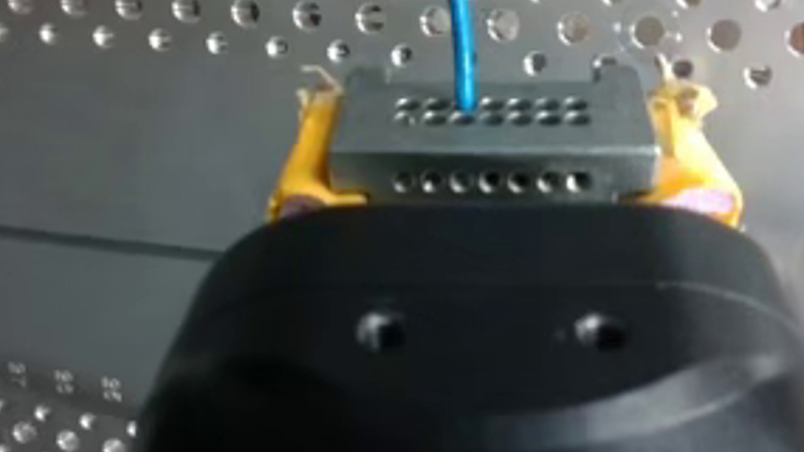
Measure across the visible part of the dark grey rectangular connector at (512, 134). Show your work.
Physical size ≈ 4.7 cm
Edges: (333, 137), (655, 133)
Apparent size = √((655 − 333)² + (137 − 133)²) = 322 px
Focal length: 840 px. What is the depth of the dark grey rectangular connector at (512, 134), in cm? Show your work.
Distance from the camera = focal length × physical size ÷ apparent size = 840 × 4.7 ÷ 322 = 12.3 cm
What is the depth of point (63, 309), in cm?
30.5
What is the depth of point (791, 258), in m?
0.239
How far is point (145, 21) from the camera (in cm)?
26.7
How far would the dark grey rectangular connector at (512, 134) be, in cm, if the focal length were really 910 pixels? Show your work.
Distance from the camera = focal length × physical size ÷ apparent size = 910 × 4.7 ÷ 322 = 13.3 cm
